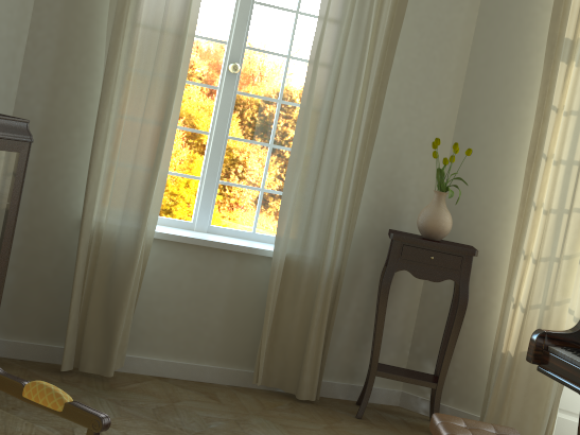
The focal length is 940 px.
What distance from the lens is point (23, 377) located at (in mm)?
5138

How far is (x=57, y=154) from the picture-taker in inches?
211

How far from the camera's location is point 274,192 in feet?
19.9

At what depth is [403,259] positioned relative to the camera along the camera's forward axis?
18.3ft

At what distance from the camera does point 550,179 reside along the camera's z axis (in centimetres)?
550

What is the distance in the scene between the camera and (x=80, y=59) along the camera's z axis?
5327mm

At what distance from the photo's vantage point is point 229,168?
5.97 meters

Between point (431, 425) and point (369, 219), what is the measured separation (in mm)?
2209

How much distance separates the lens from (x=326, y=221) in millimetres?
5656

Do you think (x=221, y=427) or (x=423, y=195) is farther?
(x=423, y=195)

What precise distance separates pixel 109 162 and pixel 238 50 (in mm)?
1150

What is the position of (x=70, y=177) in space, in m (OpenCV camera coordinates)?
(-1.27, -0.23, 5.40)

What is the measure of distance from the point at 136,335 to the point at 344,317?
1.30 m

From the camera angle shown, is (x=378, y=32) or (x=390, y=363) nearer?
(x=378, y=32)

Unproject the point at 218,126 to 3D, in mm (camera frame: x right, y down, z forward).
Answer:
(-447, -571, 5886)

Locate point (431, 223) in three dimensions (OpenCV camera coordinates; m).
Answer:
(0.84, 0.03, 5.61)

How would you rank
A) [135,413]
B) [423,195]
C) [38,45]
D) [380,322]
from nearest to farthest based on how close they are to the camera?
[135,413], [38,45], [380,322], [423,195]

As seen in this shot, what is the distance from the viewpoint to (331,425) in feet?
17.7

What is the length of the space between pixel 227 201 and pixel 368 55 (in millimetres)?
1286

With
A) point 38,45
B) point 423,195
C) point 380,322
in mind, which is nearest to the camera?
point 38,45

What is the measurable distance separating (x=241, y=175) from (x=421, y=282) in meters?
1.34

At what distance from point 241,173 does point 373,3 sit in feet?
4.46

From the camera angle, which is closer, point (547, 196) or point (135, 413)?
point (135, 413)
